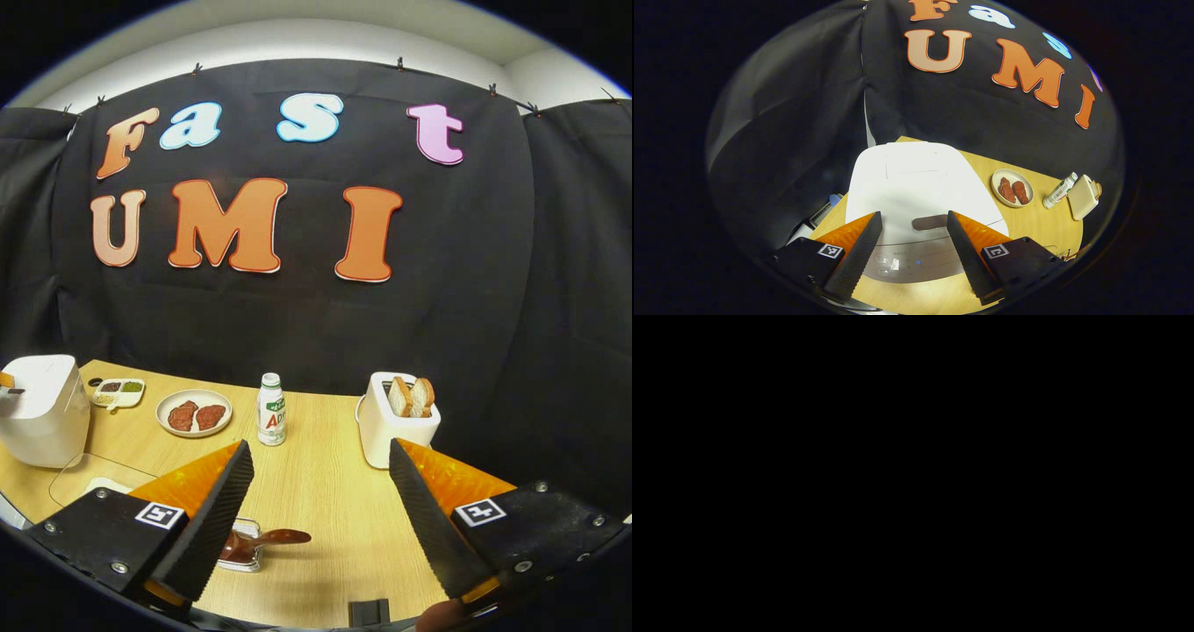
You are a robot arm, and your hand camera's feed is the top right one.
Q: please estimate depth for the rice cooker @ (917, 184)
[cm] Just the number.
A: 23.7
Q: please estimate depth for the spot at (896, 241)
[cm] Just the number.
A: 14.9
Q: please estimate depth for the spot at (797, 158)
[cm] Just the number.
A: 47.5
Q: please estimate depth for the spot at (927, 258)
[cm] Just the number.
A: 13.0
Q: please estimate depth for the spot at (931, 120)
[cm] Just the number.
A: 65.8
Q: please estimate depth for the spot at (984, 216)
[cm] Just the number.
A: 17.8
